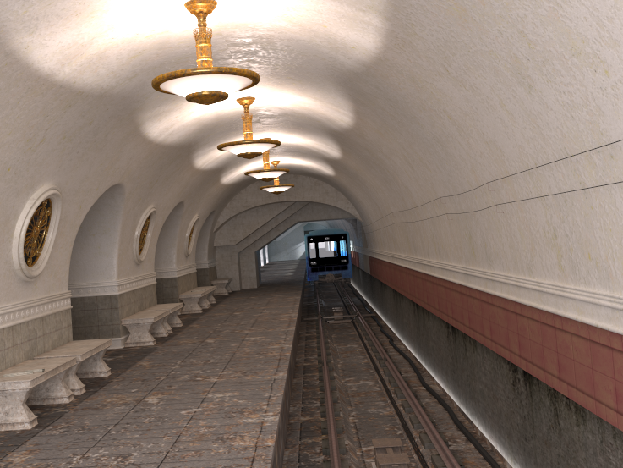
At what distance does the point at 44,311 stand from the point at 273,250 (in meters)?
54.1

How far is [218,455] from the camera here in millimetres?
6276

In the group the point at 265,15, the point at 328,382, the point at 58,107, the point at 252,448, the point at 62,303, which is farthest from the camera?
the point at 328,382

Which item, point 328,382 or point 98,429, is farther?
point 328,382

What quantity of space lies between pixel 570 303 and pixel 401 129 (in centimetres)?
435

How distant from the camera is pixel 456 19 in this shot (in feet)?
17.5

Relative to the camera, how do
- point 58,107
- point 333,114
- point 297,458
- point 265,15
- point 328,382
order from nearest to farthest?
point 265,15 → point 58,107 → point 297,458 → point 333,114 → point 328,382

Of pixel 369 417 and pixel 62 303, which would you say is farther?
pixel 369 417

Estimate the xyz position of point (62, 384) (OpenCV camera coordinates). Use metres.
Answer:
(-2.98, 1.81, 8.93)

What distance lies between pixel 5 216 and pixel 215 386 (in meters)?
3.24

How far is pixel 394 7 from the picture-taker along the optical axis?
5895mm

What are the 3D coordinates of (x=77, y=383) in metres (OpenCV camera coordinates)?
(-2.94, 1.88, 9.35)

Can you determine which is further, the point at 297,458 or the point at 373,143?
the point at 373,143

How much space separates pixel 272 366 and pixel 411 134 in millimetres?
3717

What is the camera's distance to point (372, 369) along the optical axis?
1624cm

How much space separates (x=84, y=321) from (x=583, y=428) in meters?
9.62

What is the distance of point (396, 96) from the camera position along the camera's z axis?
8.53 m

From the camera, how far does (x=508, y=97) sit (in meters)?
5.73

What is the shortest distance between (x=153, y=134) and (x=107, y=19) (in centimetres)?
499

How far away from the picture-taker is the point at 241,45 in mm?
8489

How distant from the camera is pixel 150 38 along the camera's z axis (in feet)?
25.0

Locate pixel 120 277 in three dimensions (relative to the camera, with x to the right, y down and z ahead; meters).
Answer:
(-3.55, 0.80, 13.80)

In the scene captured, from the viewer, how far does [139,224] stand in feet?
48.0
